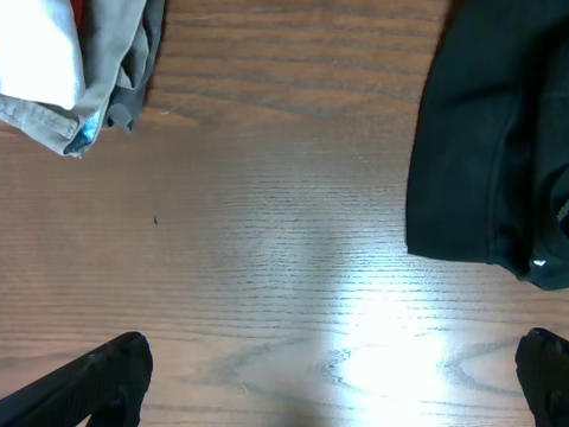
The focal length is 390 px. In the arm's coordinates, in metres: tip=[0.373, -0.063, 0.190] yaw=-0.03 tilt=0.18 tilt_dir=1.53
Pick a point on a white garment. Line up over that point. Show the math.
White garment: at (17, 52)
Where the gripper would land: (333, 186)
Gap right in the picture ~ -0.147 m
Gap up in the picture ~ 0.081 m
Picture right, in the arm's axes = (cos(yaw), sin(yaw)) = (cos(-0.03), sin(-0.03)) = (1.000, -0.030)
Picture up, in the arm's axes = (-sin(yaw), cos(yaw)) = (0.030, 1.000)
Move = gap right * picture right + gap up * picture up = -0.147 * (1.000, -0.030) + 0.081 * (0.030, 1.000) = (-0.145, 0.085) m
Target = tip + move = (0.373, -0.063) + (-0.145, 0.085) = (0.228, 0.022) m
Distance to move = sqrt((-0.145)**2 + 0.085**2) = 0.168 m
Already lined up (within 0.02 m)? 0.168 >= 0.02, so no
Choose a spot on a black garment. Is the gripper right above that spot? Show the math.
Black garment: at (560, 182)
Where the gripper would land: (333, 186)
Gap right in the picture ~ 0.140 m
Gap up in the picture ~ 0.014 m
Picture right, in the arm's axes = (cos(yaw), sin(yaw)) = (cos(-0.03), sin(-0.03)) = (1.000, -0.030)
Picture up, in the arm's axes = (-sin(yaw), cos(yaw)) = (0.030, 1.000)
Move = gap right * picture right + gap up * picture up = 0.140 * (1.000, -0.030) + 0.014 * (0.030, 1.000) = (0.140, 0.010) m
Target = tip + move = (0.373, -0.063) + (0.140, 0.010) = (0.513, -0.053) m
Distance to move = sqrt(0.140**2 + 0.010**2) = 0.140 m
Lined up (within 0.02 m)? 0.140 >= 0.02, so no
